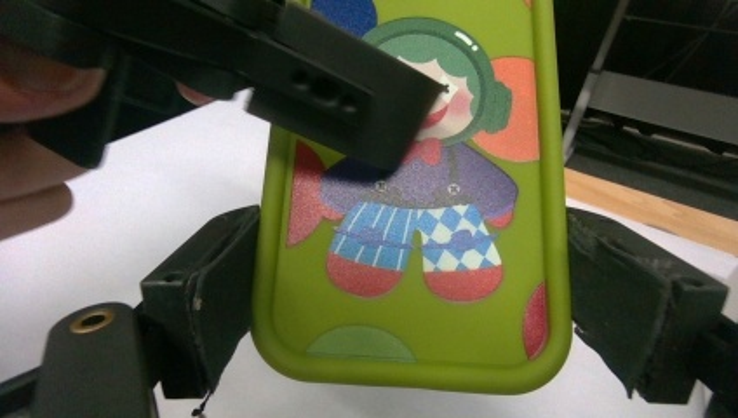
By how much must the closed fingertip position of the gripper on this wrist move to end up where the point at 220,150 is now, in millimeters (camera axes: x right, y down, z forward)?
(-176, -74, 314)

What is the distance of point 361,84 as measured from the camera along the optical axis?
7.7 centimetres

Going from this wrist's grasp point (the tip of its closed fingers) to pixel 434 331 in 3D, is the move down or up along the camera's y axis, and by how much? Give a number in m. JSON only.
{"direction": "down", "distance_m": 0.022}

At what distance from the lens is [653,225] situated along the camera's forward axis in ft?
1.272

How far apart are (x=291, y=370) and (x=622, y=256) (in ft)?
0.248

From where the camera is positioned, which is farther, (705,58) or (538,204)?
(705,58)

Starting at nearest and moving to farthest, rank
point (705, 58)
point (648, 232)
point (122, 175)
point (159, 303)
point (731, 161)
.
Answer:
point (159, 303)
point (648, 232)
point (122, 175)
point (705, 58)
point (731, 161)

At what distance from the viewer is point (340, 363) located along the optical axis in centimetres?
8.9

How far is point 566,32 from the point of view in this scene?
183.6 centimetres

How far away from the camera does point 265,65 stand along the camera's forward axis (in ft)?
0.221

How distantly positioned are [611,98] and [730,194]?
631 millimetres

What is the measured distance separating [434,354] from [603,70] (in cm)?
169.8

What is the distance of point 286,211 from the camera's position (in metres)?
0.096

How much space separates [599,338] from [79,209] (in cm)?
40.4

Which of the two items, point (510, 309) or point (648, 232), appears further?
point (648, 232)

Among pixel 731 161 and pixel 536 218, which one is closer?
pixel 536 218

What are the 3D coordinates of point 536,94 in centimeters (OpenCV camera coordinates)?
(4.7, -3.2, 10.5)

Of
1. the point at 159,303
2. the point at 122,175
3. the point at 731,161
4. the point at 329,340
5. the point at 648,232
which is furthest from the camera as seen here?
the point at 731,161

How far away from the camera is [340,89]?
0.248 feet

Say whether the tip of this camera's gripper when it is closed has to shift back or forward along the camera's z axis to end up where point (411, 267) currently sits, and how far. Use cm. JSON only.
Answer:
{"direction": "back", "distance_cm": 1.8}

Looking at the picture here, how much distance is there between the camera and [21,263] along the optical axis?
0.942 feet

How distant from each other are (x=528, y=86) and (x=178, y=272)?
100mm

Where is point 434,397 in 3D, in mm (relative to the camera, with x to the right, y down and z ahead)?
(39, 112, 223)

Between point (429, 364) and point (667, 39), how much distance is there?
1956 mm

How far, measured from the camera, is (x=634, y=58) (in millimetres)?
1566

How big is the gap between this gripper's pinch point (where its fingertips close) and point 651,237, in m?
0.340

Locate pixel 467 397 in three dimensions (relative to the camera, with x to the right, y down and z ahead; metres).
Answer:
(0.059, 0.113, 0.224)
